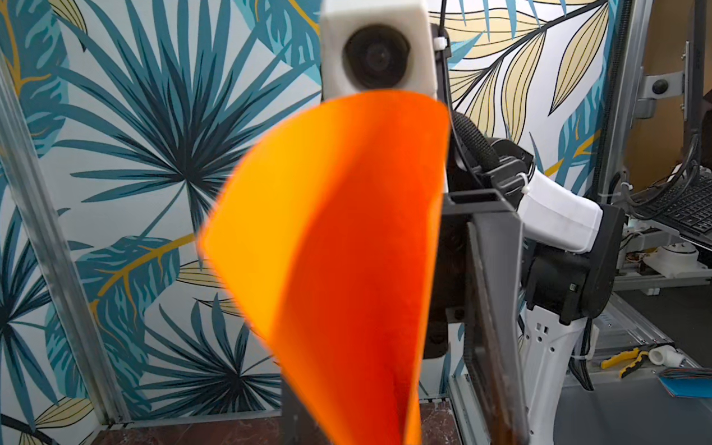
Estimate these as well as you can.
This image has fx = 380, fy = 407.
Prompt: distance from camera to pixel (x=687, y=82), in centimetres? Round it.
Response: 55 centimetres

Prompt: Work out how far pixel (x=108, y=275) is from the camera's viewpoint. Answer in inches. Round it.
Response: 30 inches

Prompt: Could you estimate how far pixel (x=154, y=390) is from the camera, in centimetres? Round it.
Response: 84 centimetres

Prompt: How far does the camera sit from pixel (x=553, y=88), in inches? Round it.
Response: 26 inches

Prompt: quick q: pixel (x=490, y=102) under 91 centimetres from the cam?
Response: yes

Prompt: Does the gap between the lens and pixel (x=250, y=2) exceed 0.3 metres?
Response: yes

